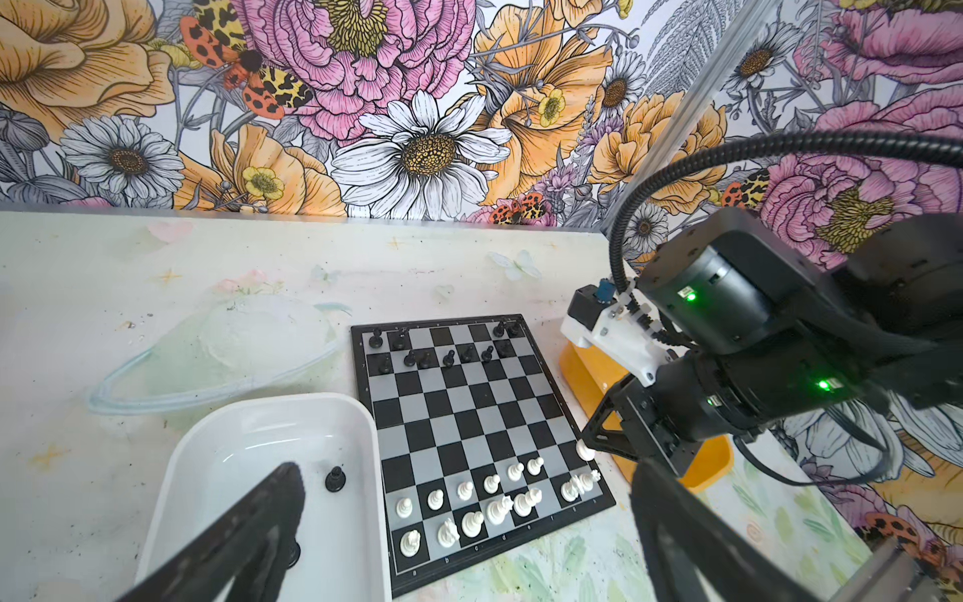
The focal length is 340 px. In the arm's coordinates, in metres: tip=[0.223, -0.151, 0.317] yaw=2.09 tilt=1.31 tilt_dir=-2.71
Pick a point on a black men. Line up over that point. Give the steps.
Black men: pixel (424, 359)
Spot straight below the gripper: below the image
Gap right in the image ≈ 0.027 m
Gap up in the image ≈ 0.241 m
Image right, in the arm's axes = (cos(yaw), sin(yaw)) = (cos(2.09), sin(2.09)) = (-0.496, 0.868)
Image up, in the arm's axes = (-sin(yaw), cos(yaw)) = (-0.868, -0.496)
Move = gap right × image right + gap up × image up = 0.027 × (-0.496, 0.868) + 0.241 × (-0.868, -0.496) = (-0.223, -0.096) m
New position = tip + move = (0.223, -0.151) + (-0.223, -0.096) = (0.000, -0.247) m
Length of the move = √((-0.223)² + (-0.096)²) = 0.243 m
Lined up before the move (within 0.02 m)? 0.243 ≥ 0.02, so no
